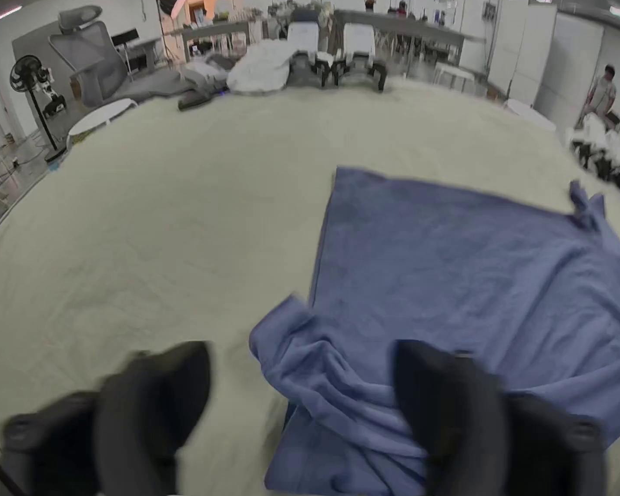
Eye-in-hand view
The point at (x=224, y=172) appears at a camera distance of 11.4 inches.
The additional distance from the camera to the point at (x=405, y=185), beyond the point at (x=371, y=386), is 5.3 inches.
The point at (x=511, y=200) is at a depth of 10.8 inches.
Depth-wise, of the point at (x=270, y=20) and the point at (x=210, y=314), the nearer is the point at (x=210, y=314).
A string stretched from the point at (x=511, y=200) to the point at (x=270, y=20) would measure 89.9 inches.
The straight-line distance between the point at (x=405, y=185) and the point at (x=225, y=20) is 96.7 inches.
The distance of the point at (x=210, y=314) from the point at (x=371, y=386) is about 4.9 inches.
